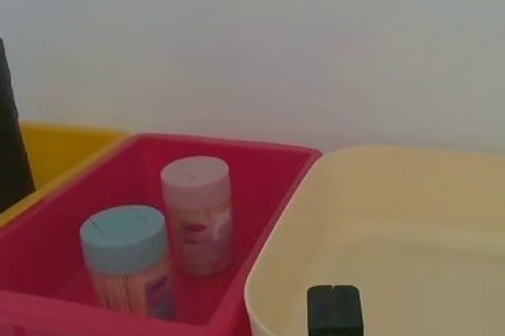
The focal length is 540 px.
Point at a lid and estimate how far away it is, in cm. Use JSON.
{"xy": [122, 236], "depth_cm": 30.9}
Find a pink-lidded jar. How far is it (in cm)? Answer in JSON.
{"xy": [195, 184], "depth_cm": 37.4}
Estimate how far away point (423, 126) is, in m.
0.499
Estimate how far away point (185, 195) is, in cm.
37.4
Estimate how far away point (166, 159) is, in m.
0.484
